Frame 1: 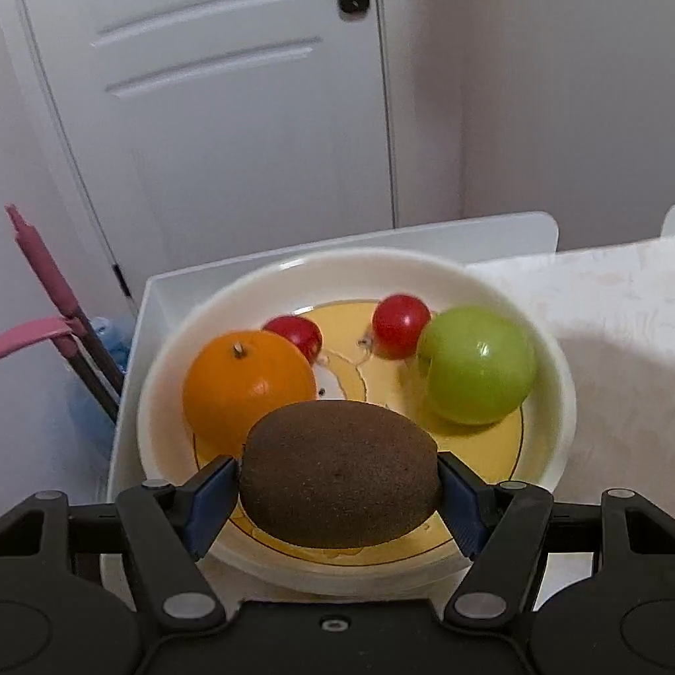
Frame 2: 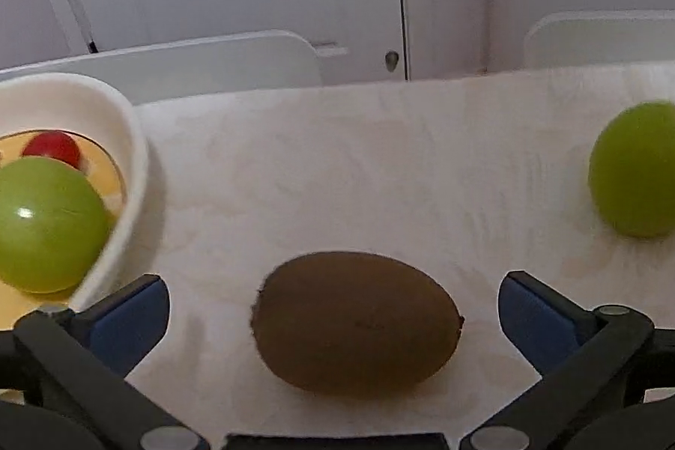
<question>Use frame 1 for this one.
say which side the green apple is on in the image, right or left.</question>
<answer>right</answer>
